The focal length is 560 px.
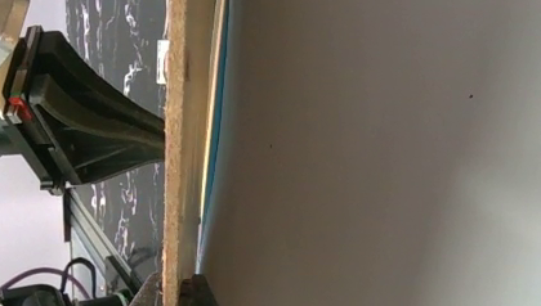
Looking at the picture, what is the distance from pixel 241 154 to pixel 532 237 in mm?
209

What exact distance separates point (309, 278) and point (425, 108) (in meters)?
0.127

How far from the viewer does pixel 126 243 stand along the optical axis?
623 millimetres

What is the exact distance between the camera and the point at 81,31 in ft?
2.311

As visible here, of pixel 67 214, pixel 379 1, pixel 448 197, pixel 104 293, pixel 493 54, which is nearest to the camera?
pixel 493 54

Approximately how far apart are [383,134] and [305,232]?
0.278ft

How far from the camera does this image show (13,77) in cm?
34.0

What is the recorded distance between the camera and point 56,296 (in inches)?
22.28

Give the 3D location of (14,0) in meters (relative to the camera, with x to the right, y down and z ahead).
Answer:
(-0.145, -0.086, 0.312)

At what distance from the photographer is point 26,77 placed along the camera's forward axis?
337mm

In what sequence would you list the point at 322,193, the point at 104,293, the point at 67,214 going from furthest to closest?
the point at 67,214
the point at 104,293
the point at 322,193

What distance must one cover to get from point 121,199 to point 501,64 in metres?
0.486

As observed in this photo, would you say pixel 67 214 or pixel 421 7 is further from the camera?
pixel 67 214

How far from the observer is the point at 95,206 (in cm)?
72.3

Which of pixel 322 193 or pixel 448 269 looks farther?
pixel 322 193

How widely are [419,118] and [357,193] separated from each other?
0.179 ft

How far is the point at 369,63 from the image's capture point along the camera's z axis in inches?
10.96

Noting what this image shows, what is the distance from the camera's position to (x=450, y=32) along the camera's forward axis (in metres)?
0.238

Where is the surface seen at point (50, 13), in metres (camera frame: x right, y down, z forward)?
(-0.302, -0.192, 0.761)

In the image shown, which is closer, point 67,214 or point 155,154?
point 155,154

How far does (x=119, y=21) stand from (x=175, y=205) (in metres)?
0.512

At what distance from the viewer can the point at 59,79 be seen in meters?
0.365

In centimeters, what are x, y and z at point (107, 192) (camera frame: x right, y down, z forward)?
(-20.1, 4.8, 66.9)
